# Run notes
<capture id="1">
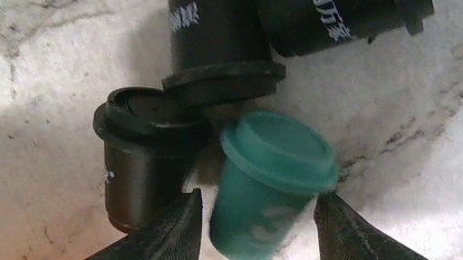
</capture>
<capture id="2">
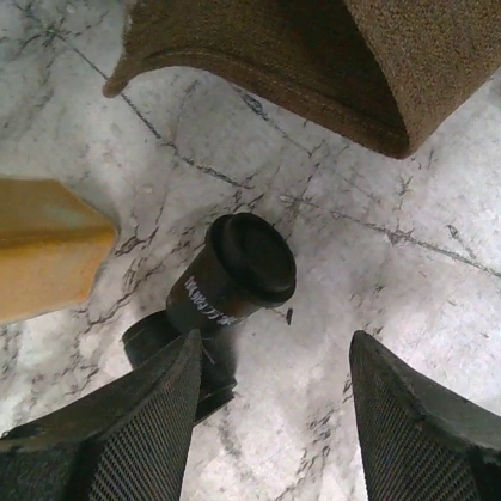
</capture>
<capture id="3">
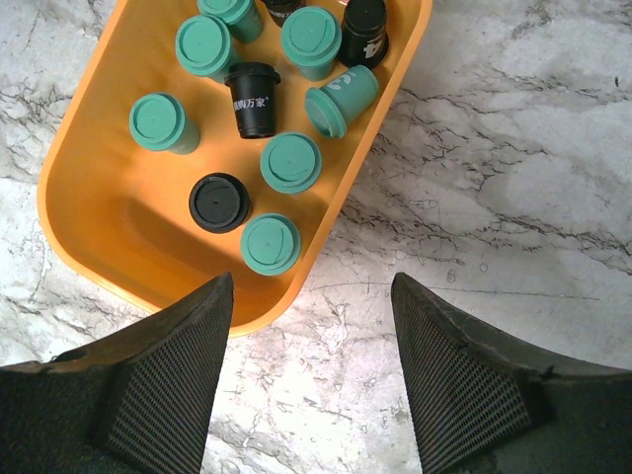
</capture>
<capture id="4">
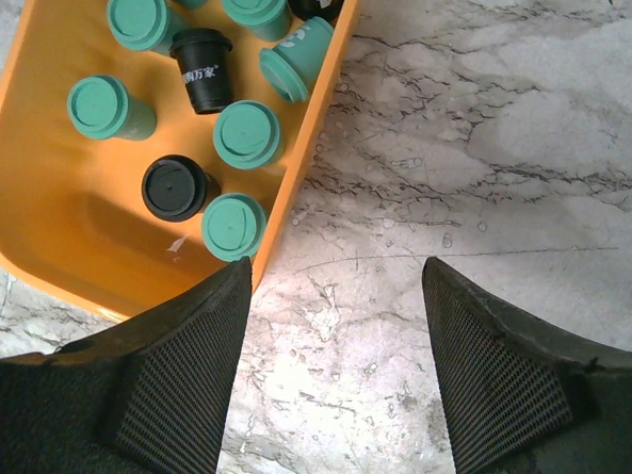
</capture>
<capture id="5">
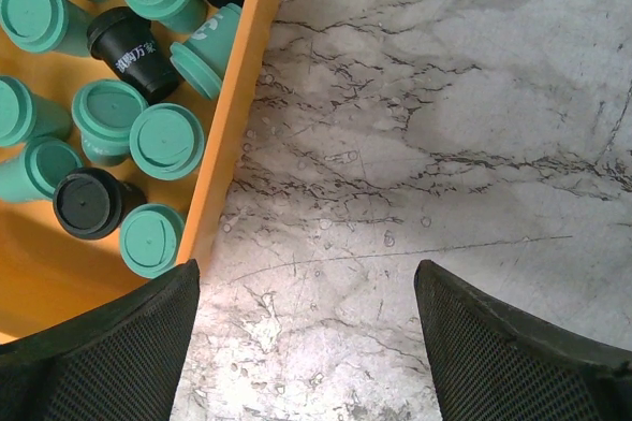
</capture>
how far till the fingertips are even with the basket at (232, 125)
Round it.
~8 cm
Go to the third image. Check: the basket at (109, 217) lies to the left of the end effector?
Yes
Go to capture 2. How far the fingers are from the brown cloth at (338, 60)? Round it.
~10 cm
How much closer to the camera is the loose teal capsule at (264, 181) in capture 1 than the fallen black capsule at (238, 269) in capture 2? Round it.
3 cm
